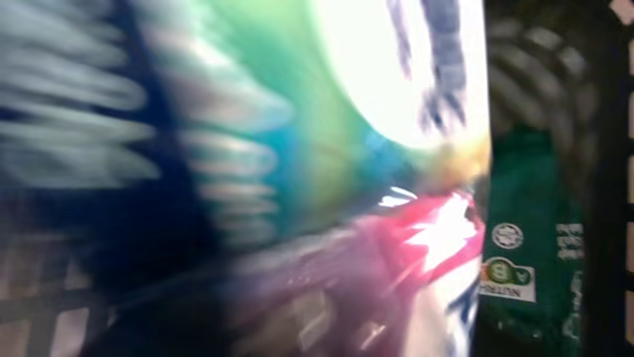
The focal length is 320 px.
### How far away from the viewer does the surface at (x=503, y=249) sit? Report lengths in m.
0.165 m

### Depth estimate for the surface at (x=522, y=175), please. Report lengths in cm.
17.1 cm

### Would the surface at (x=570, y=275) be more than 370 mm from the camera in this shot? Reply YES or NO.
NO

